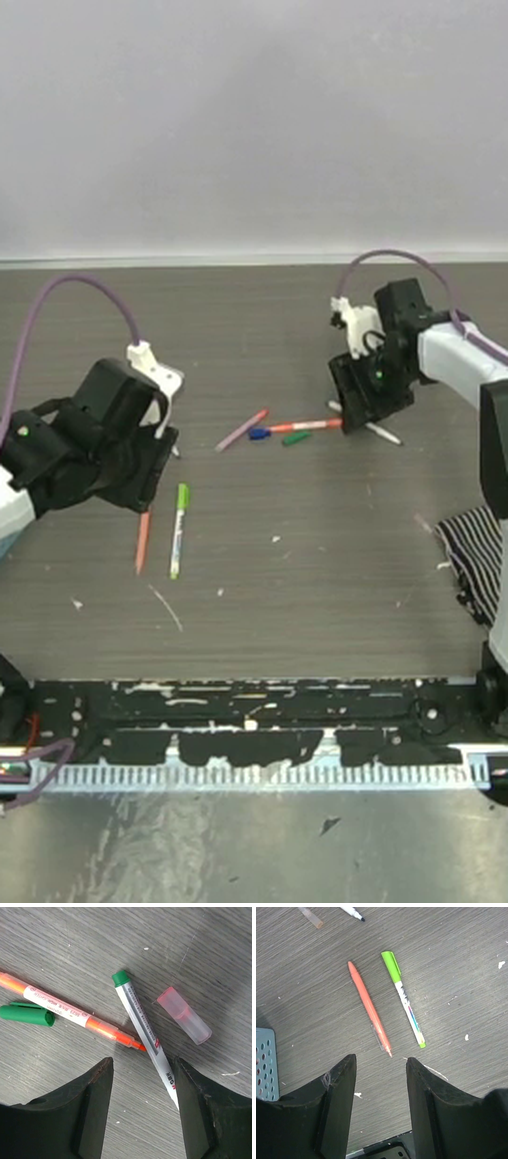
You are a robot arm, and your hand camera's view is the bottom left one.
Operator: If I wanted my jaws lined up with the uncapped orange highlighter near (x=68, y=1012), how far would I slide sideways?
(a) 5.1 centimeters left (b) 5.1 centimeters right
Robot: a
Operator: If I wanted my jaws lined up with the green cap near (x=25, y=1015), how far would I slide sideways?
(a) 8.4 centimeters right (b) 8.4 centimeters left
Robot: b
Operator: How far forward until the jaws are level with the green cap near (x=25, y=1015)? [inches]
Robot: 1.0 inches
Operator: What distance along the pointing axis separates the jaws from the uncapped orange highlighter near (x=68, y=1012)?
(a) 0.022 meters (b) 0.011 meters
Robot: a
